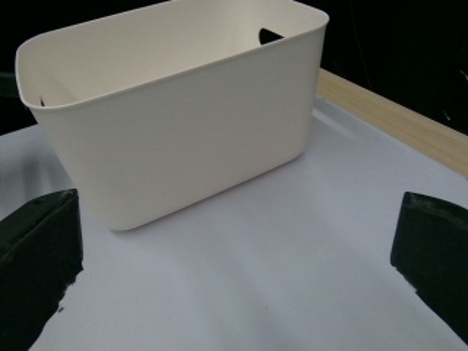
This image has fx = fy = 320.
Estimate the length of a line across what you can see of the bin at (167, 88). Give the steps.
True size ≈ 22.9 cm
Edge pixels: (51, 139), (316, 73)
Size in pixels = √((316 - 51)² + (139 - 73)²) = 273 px
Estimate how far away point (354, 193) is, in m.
0.312
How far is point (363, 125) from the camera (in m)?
0.389
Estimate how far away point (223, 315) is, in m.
0.241
